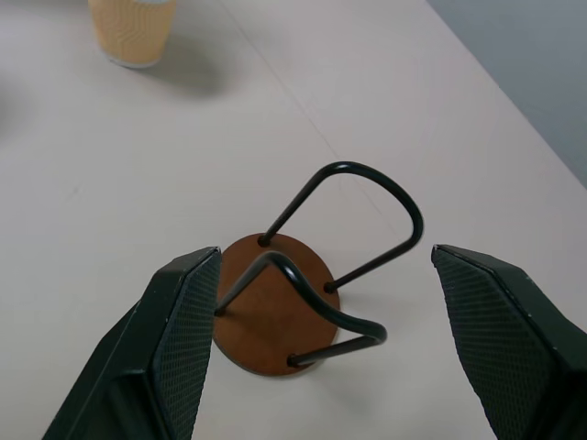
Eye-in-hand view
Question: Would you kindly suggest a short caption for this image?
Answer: Wire stand between gripper fingers

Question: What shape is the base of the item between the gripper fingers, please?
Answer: The base is round, like a flat disc.

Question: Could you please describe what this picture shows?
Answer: A dark wire stand with a round brown base sits on a pale surface between two dark gripper fingers, with part of a tan object near the top edge.

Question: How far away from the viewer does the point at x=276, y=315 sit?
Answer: about 232 millimeters

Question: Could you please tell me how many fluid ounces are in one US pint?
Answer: There are 16 US fluid ounces in one US pint.

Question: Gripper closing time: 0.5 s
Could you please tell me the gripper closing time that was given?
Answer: The gripper closing time given is 0.5 s.

